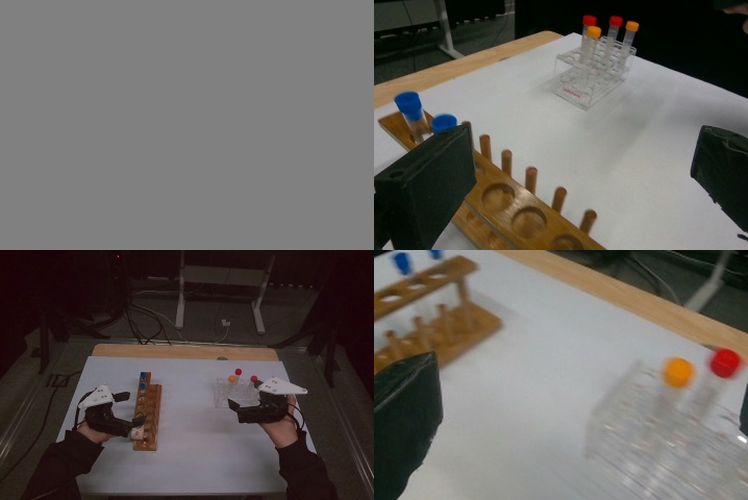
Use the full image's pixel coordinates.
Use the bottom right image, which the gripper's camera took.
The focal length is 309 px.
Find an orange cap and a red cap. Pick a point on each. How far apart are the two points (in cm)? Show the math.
Orange cap: at (678, 371), depth ≈ 21.1 cm
Red cap: at (725, 362), depth ≈ 21.0 cm
Offset across the image ≈ 3.2 cm
Depth offset = 21.1 − 21.0 = 0.1 cm
Distance = √(offset across the image² + depth offset²) = √(3.2² + 0.1²) = 3.2 cm
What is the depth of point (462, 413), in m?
0.32
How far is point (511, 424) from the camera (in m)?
0.31
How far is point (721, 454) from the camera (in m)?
0.22
